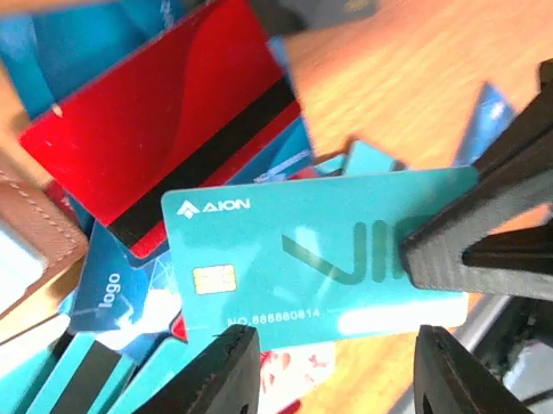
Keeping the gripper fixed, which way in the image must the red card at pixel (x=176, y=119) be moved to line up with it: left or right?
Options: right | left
right
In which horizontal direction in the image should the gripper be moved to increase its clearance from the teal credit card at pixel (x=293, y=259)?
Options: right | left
right
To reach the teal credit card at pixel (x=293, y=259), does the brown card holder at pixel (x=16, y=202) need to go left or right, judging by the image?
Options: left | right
right
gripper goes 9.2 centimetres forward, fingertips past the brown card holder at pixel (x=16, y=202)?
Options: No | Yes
Yes
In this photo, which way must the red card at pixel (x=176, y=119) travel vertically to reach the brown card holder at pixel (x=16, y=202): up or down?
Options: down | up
down
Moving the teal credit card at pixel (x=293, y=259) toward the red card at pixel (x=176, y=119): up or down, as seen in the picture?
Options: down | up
up
